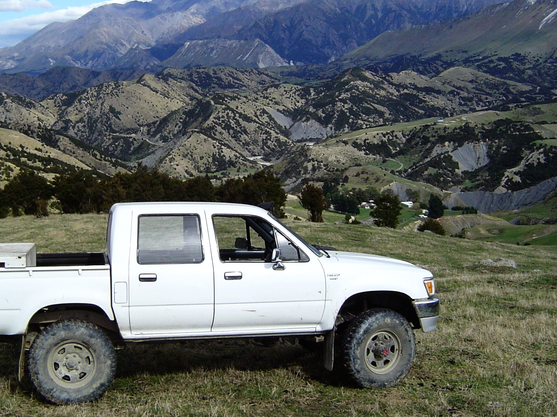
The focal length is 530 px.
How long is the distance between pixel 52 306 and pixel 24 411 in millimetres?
1313

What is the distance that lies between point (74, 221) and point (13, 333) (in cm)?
3503

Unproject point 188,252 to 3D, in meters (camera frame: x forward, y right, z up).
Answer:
(7.22, -1.22, -0.60)

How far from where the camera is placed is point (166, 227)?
23.8 feet

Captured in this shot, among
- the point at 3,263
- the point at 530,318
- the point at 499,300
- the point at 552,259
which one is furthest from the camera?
the point at 552,259

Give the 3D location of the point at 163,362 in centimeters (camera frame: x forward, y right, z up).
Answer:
(847, -183, -245)

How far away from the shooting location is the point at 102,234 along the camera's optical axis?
34.5 m

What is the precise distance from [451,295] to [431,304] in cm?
709

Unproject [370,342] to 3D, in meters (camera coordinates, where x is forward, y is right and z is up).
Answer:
(7.74, 1.30, -1.90)

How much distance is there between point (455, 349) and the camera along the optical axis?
372 inches

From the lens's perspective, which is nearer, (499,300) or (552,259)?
(499,300)

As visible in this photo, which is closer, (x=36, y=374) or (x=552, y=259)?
(x=36, y=374)

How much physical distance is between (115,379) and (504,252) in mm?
36084

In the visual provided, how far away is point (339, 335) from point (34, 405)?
4234 millimetres

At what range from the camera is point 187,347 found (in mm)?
9448

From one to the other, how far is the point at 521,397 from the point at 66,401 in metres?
5.88

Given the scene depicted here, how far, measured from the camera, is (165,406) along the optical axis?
22.2ft

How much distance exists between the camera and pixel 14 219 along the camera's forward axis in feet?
140

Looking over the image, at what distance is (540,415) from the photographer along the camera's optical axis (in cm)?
672

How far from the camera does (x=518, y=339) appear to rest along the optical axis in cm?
995

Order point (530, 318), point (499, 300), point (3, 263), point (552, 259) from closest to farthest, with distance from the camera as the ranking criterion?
point (3, 263) → point (530, 318) → point (499, 300) → point (552, 259)

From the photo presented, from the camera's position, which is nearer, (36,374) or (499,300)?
(36,374)

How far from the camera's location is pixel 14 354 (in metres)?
8.82
